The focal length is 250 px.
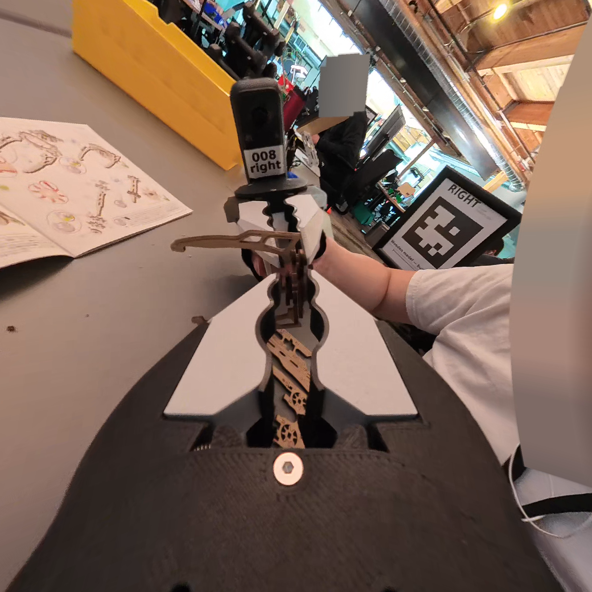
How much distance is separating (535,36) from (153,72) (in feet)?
19.349

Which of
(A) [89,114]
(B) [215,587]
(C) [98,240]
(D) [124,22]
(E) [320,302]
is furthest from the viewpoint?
(D) [124,22]

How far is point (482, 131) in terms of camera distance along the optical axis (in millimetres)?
4900

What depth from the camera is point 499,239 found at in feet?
2.088

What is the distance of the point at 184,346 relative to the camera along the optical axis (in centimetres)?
8.5

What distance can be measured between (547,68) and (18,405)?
6279 millimetres

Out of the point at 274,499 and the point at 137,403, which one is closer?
the point at 274,499

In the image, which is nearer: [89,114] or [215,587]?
[215,587]

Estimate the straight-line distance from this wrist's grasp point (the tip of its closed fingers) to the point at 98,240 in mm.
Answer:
162

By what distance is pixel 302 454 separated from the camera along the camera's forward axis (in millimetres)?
52

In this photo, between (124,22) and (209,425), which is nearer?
(209,425)

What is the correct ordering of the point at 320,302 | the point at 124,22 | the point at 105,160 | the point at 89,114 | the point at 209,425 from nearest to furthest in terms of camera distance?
the point at 209,425 < the point at 320,302 < the point at 105,160 < the point at 89,114 < the point at 124,22

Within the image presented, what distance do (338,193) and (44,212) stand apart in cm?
215.0

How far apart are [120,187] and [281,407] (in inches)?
10.46

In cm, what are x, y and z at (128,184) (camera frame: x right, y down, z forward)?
(-17.7, -11.7, 26.2)

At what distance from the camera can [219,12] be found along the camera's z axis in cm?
362.8

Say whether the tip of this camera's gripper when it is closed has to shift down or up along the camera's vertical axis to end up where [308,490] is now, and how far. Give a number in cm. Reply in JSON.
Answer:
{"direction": "down", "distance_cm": 5.1}

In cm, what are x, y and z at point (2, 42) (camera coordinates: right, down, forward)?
(-32.9, -28.4, 27.8)

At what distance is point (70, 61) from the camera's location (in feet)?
1.145

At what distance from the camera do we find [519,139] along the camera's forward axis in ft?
15.498

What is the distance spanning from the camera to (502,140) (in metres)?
4.937

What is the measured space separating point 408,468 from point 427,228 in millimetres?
827

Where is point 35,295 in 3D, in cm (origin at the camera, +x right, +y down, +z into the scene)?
(-15.4, 0.0, 14.7)

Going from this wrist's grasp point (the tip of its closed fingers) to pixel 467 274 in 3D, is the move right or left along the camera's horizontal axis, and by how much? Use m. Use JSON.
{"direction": "right", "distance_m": 0.267}

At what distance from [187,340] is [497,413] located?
33.9 cm

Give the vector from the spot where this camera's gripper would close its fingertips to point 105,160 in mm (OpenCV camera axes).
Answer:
(-201, -128, 109)

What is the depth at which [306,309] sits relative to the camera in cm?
33.5
